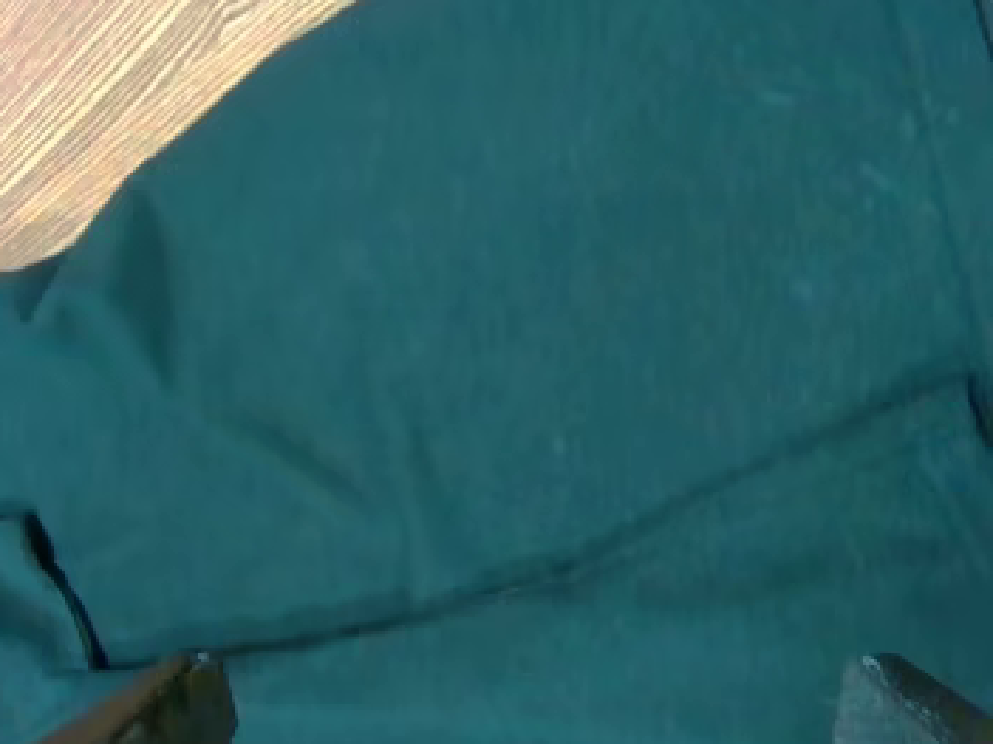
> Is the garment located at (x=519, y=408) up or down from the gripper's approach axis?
down
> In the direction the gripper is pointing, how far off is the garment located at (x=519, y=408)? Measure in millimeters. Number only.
179
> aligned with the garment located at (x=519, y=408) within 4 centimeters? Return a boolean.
False
